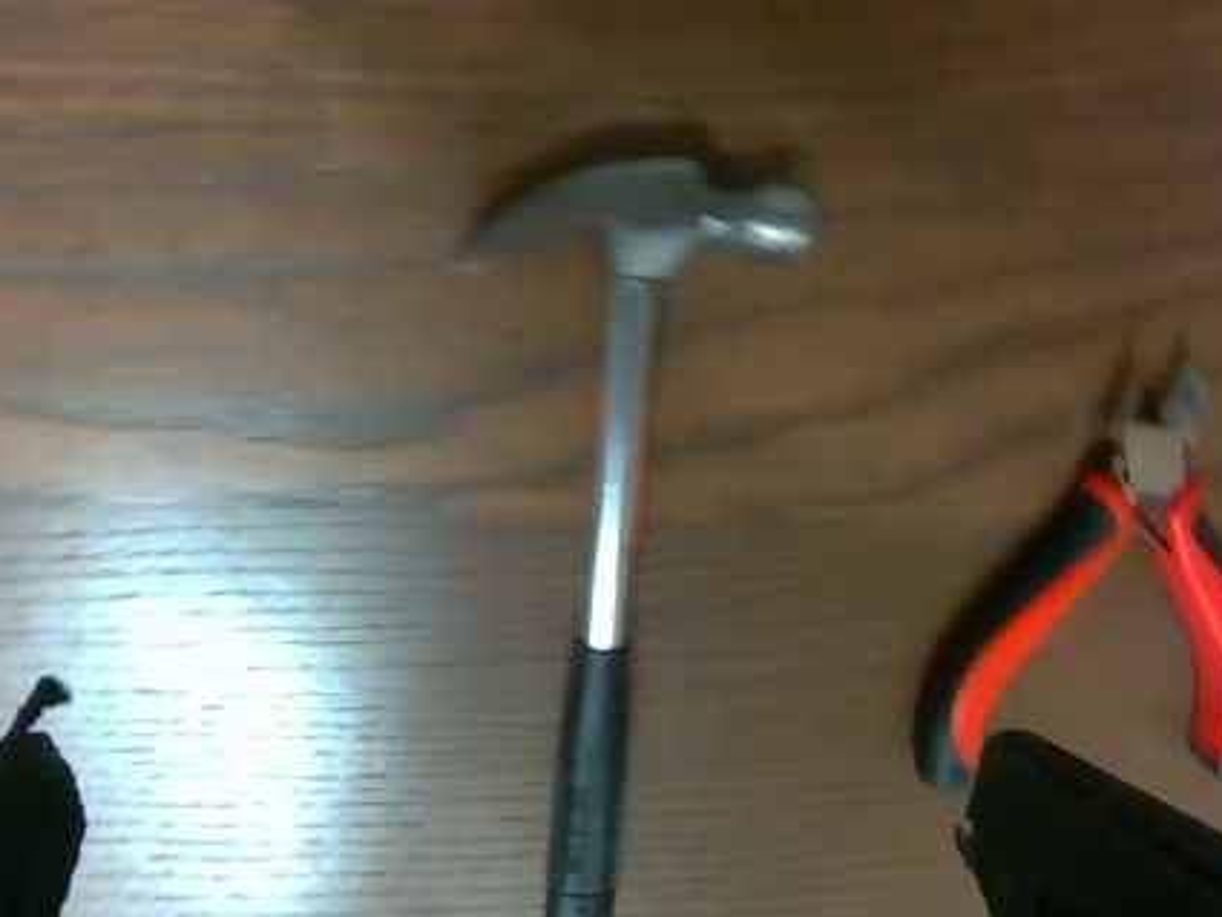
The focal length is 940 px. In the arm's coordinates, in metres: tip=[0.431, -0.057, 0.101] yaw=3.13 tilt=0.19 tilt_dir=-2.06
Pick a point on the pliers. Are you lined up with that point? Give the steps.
Pliers: pixel (1140, 490)
Spot straight below the gripper: (470, 496)
Error right in the image ≈ 0.145 m
Error up in the image ≈ 0.003 m
Image right, in the arm's axes = (cos(yaw), sin(yaw)) = (cos(3.13), sin(3.13)) = (-1.000, 0.012)
Image up, in the arm's axes = (-sin(yaw), cos(yaw)) = (-0.012, -1.000)
Move = error right × image right + error up × image up = 0.145 × (-1.000, 0.012) + 0.003 × (-0.012, -1.000) = (-0.145, -0.001) m
New position = tip + move = (0.431, -0.057) + (-0.145, -0.001) = (0.286, -0.058) m
Distance to move = √((-0.145)² + (-0.001)²) = 0.145 m
Lined up (within 0.02 m)? 0.145 ≥ 0.02, so no
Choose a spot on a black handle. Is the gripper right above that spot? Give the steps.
Black handle: pixel (585, 849)
Spot straight below the gripper: (470, 496)
Error right in the image ≈ 0.026 m
Error up in the image ≈ -0.085 m
Image right, in the arm's axes = (cos(yaw), sin(yaw)) = (cos(3.13), sin(3.13)) = (-1.000, 0.012)
Image up, in the arm's axes = (-sin(yaw), cos(yaw)) = (-0.012, -1.000)
Move = error right × image right + error up × image up = 0.026 × (-1.000, 0.012) + (-0.085) × (-0.012, -1.000) = (-0.025, 0.085) m
New position = tip + move = (0.431, -0.057) + (-0.025, 0.085) = (0.406, 0.028) m
Distance to move = √((-0.025)² + 0.085²) = 0.089 m
Lined up (within 0.02 m)? 0.089 ≥ 0.02, so no
